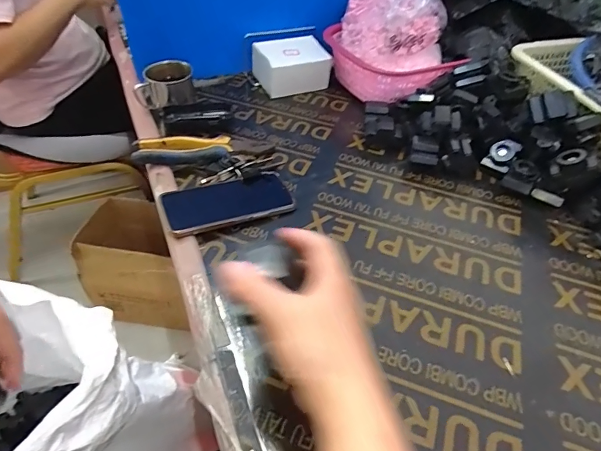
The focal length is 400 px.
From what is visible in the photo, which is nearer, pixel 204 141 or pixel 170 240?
pixel 170 240

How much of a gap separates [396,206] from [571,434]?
30.5cm

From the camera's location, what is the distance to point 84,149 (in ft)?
3.419

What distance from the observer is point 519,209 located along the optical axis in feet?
1.816

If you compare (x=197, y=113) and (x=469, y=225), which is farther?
(x=197, y=113)

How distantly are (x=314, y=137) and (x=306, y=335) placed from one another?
461mm

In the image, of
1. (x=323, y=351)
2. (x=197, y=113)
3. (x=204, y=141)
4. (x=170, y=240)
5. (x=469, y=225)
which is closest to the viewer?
(x=323, y=351)

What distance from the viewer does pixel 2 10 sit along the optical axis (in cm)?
73.7

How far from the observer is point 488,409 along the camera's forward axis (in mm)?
363

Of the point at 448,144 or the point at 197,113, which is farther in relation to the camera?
the point at 197,113

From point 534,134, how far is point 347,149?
0.864ft

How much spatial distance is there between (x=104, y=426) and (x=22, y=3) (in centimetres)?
84.7

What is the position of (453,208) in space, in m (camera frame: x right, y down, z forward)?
(0.210, -0.023, 0.551)

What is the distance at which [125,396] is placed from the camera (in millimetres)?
448

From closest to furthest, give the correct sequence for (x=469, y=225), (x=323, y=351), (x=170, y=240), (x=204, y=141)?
1. (x=323, y=351)
2. (x=170, y=240)
3. (x=469, y=225)
4. (x=204, y=141)

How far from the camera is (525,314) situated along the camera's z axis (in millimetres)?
434

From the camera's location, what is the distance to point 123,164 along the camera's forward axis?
108.9 cm

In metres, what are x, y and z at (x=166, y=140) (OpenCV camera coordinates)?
(-0.197, -0.124, 0.588)

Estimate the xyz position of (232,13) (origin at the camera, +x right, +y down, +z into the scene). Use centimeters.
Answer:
(-18.2, -56.3, 106.4)

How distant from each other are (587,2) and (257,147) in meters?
0.609

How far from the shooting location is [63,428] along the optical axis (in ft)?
1.262

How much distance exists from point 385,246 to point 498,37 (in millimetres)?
467

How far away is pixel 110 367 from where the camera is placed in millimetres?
439
